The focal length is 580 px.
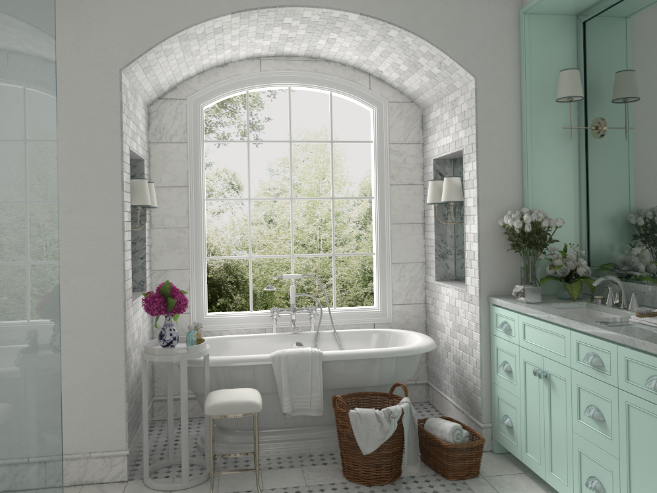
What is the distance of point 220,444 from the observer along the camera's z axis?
4368mm

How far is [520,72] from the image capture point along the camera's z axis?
430 centimetres

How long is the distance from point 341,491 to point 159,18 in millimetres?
3321

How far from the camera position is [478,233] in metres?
4.30

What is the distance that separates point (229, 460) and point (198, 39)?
307cm

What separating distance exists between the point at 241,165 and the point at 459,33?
6.50 m

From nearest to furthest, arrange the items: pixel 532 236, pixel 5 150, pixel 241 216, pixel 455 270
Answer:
1. pixel 5 150
2. pixel 532 236
3. pixel 455 270
4. pixel 241 216

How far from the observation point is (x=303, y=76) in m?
5.25

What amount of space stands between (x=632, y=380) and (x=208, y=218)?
8239mm

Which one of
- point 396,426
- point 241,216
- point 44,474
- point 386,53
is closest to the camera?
point 44,474

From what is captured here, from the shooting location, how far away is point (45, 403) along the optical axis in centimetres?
250

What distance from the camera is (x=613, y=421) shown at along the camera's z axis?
9.66ft

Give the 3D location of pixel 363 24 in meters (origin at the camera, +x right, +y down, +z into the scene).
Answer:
(0.26, -1.65, 4.27)

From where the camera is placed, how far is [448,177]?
4.61 m

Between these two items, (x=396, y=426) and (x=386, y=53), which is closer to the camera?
(x=396, y=426)

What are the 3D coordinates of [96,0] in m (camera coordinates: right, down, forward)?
(-1.54, -1.64, 3.81)

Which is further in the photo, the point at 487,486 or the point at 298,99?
the point at 298,99

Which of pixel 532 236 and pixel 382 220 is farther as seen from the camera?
pixel 382 220

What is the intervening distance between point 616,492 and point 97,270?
10.7ft

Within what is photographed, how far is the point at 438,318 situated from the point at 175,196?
101 inches

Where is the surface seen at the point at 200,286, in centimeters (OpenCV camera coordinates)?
(-113, 35, 518)

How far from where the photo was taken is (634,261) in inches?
150

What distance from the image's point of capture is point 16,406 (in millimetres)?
2172
